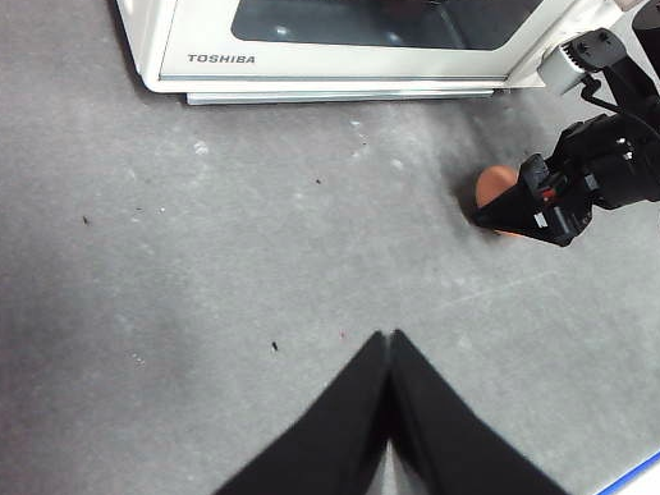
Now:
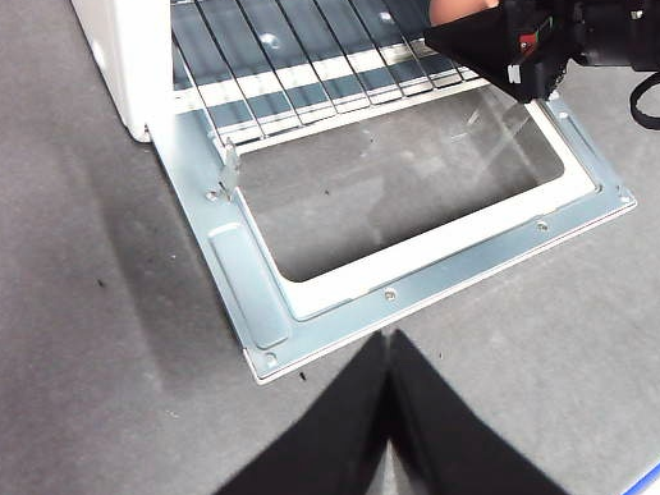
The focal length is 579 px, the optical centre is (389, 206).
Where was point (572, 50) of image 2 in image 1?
moved
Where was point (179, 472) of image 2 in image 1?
[138, 419]
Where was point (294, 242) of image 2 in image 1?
[282, 220]
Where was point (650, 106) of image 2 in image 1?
hidden
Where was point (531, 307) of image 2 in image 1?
[497, 321]
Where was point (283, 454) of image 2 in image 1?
on the gripper
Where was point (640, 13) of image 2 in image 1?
moved
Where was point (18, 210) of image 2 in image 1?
[12, 135]
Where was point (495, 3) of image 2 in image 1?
moved
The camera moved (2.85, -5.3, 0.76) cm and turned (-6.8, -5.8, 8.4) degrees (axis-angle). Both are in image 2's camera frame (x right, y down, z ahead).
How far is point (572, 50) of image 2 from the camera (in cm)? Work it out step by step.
Same point in image 1: it moved, so can't triangulate
Estimated depth ≈ 34.3 cm
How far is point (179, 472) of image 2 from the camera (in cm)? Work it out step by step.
Same point in image 1: (138, 419)
Lens distortion: small
With the camera's turn undone = (138, 419) rotated by (6.8, 5.8, -8.4) degrees = (239, 366)
Parallax in y = 366 - 472 = -106 px
Pixels from centre = 366 - 206 = 160 px
Depth = (focal length * move down - pixels from centre * move ahead) / parallax = (579 * (-5.3) - 160 * 0.76) / (-106) = (-3068.7 - 121.6) / (-106) = -3190.3 / (-106) = 30.1 cm
